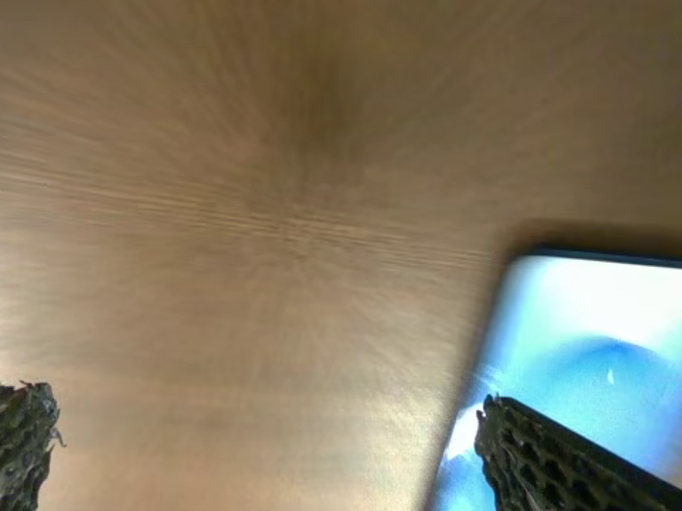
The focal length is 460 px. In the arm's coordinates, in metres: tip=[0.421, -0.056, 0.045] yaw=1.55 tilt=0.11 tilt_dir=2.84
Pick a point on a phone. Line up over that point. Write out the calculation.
Phone: at (607, 347)
Going straight down, the gripper lands at: (267, 304)
Error right in the picture ≈ 0.109 m
Error up in the picture ≈ -0.013 m
Picture right, in the arm's axes = (cos(yaw), sin(yaw)) = (cos(1.55), sin(1.55)) = (0.021, 1.000)
Picture up, in the arm's axes = (-sin(yaw), cos(yaw)) = (-1.000, 0.021)
Move = error right · picture right + error up · picture up = 0.109 · (0.021, 1.000) + (-0.013) · (-1.000, 0.021) = (0.015, 0.109) m
New position = tip + move = (0.421, -0.056) + (0.015, 0.109) = (0.436, 0.053) m
Distance to move = √(0.015² + 0.109²) = 0.110 m
Lined up to begin with (within 0.02 m)? 0.110 ≥ 0.02, so no
